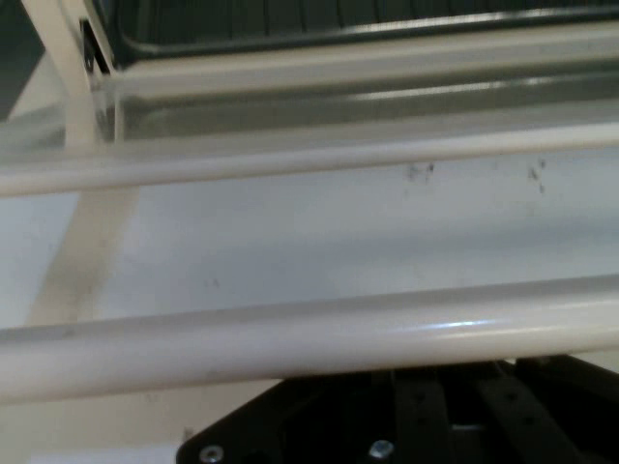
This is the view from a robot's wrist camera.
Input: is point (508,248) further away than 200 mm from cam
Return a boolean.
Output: true
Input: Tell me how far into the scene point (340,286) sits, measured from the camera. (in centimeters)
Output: approx. 32.7 cm
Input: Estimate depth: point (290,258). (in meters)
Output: approx. 0.339 m
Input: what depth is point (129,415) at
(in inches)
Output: approx. 11.8 in
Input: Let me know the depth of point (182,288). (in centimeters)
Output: approx. 33.0 cm
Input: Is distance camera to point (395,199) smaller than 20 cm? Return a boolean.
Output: false
